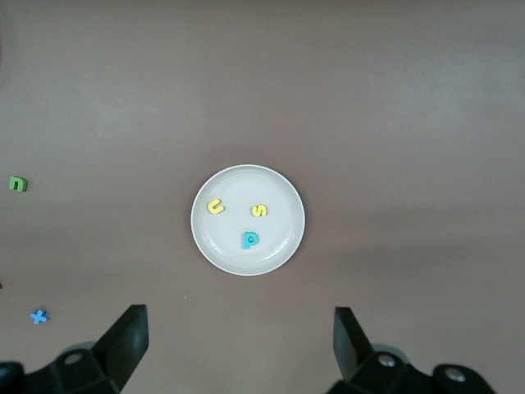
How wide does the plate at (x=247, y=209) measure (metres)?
0.197 m, roughly.

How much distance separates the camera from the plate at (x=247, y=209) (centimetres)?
Roughly 56.7 cm from the viewpoint.

